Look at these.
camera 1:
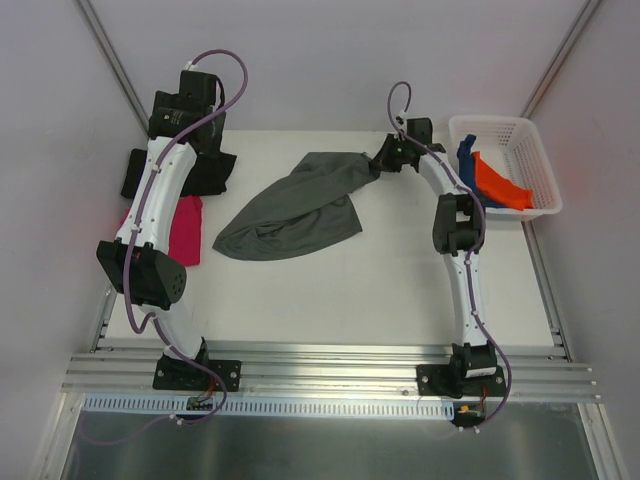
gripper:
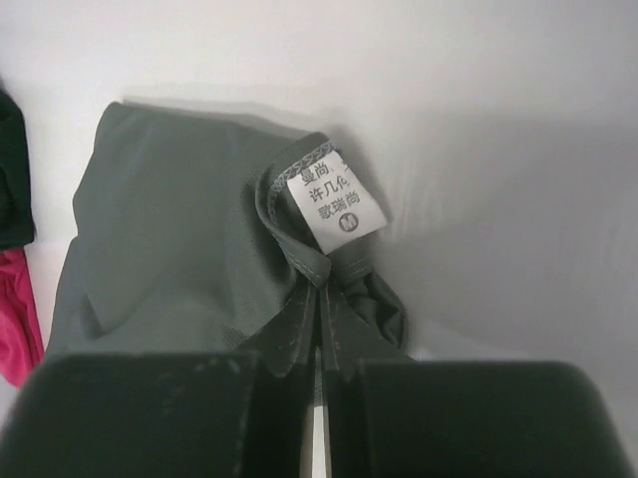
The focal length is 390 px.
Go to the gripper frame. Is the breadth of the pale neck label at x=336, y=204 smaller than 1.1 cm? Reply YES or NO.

NO

